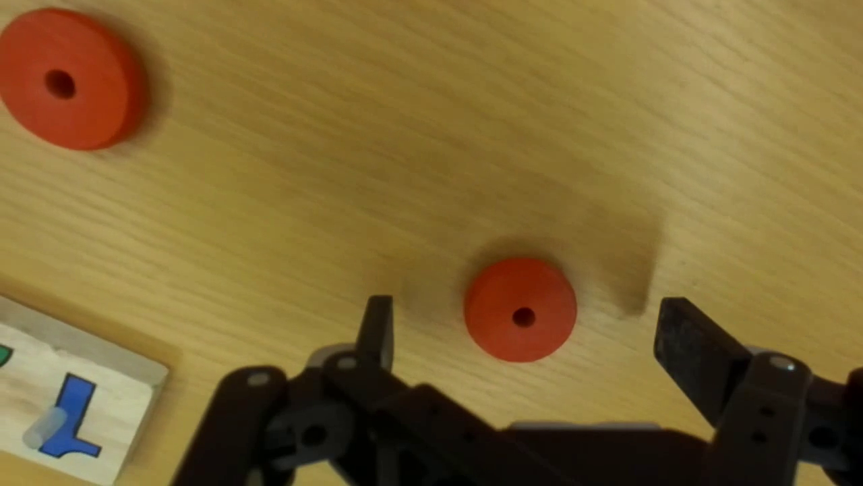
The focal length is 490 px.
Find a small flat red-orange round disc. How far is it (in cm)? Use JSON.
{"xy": [520, 297], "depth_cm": 15.9}
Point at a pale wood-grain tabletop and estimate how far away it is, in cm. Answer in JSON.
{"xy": [323, 102], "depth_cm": 14.4}
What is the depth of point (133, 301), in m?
0.17
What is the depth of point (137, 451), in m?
0.20
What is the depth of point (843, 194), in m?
0.15
